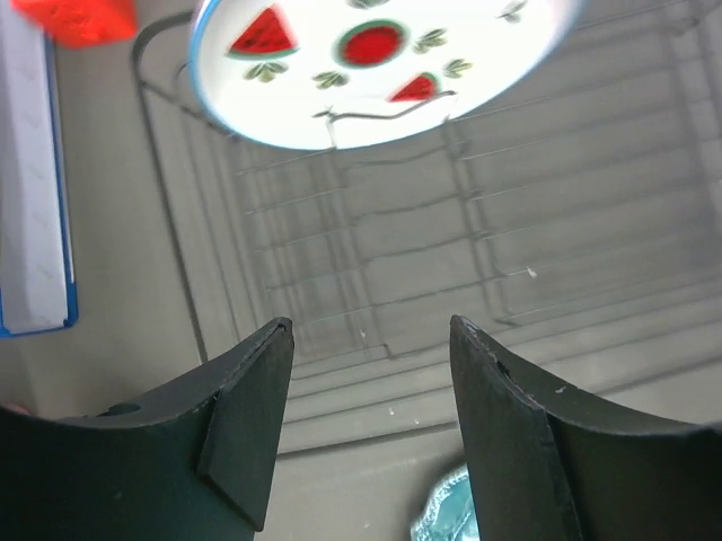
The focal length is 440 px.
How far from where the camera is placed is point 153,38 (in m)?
0.35

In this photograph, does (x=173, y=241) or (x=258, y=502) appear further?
(x=173, y=241)

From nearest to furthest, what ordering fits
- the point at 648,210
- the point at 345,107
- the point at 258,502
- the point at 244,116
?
1. the point at 258,502
2. the point at 244,116
3. the point at 345,107
4. the point at 648,210

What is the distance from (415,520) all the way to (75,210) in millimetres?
370

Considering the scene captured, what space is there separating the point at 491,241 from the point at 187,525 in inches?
12.20

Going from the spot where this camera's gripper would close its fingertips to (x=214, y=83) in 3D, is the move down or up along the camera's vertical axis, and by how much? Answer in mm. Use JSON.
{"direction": "up", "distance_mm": 117}

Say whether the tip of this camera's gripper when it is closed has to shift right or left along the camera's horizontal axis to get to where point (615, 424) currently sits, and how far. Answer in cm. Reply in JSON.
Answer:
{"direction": "right", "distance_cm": 3.4}

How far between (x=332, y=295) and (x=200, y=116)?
178mm

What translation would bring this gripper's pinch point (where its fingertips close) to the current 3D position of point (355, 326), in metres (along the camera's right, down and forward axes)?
(-0.010, 0.024, 0.200)

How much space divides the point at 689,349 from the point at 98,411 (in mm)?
475

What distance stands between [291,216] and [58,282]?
0.630 feet

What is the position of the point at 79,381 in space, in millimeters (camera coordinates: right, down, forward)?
(-232, 89, 352)

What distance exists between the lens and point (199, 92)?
22.7cm

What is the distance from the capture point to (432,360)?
0.35m

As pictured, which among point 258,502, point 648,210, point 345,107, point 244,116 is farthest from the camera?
point 648,210

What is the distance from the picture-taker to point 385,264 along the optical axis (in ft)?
1.14

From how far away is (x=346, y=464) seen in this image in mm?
350

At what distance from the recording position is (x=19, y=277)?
341 millimetres

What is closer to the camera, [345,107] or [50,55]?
[345,107]

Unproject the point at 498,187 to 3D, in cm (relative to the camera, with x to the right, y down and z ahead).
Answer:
(10.3, -6.6, 34.7)

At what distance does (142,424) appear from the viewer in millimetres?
61

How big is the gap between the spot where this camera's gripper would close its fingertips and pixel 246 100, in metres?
0.17

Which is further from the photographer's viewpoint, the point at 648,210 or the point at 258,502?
the point at 648,210

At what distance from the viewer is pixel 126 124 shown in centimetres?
35.2

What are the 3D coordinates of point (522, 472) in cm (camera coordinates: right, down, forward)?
(2.7, 3.5, 7.6)

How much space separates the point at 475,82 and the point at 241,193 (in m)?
0.19

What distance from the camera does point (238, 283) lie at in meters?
0.35
